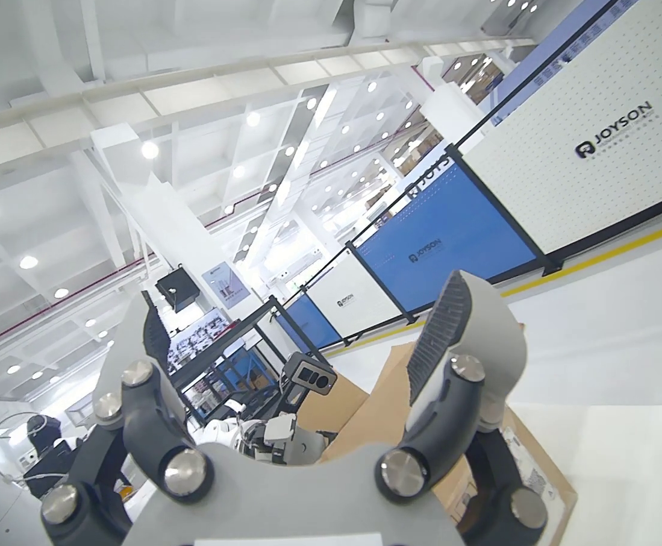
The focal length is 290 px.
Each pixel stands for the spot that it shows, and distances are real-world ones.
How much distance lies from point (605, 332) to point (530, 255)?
1007 mm

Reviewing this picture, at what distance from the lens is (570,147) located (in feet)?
5.647

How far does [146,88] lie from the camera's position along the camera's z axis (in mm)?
3508

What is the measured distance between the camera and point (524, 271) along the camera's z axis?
7.665 ft

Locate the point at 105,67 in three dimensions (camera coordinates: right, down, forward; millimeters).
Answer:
(-3218, -2919, 3570)

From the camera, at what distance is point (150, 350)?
0.088 metres

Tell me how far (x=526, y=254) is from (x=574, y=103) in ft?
3.467

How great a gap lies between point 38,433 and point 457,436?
1.842 metres

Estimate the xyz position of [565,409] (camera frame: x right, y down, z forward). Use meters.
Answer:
(0.361, 0.211, 0.464)

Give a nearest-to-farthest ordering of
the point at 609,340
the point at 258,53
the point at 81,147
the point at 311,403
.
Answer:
the point at 311,403 < the point at 609,340 < the point at 81,147 < the point at 258,53

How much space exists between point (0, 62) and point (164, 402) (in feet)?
17.276

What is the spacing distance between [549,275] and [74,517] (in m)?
2.614

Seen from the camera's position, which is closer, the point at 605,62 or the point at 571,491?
the point at 571,491

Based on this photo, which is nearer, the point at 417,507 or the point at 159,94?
the point at 417,507

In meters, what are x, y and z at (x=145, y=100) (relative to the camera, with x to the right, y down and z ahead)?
(-2.435, -2.242, 3.420)

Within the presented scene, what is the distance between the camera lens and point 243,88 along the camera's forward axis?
155.07 inches

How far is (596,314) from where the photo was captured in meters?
1.485

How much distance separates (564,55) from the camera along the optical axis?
1.531 meters

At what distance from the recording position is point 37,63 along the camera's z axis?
9.540ft

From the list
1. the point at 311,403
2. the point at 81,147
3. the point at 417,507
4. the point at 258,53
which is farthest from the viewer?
the point at 258,53

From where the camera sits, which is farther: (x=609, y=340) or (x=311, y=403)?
(x=609, y=340)

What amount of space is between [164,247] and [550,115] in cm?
373.9

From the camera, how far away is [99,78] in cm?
357.1
